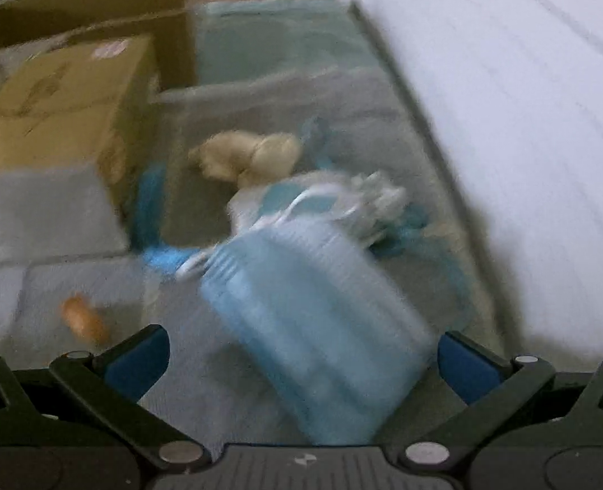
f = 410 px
- the surface at (x=303, y=53) depth estimate (cm): 31.5
- range the surface at (x=8, y=89) to the surface at (x=425, y=214) (cm): 24.6
- the surface at (x=315, y=416) z-depth (cm): 13.2
- lens-to-surface at (x=189, y=429) distance (cm): 14.2
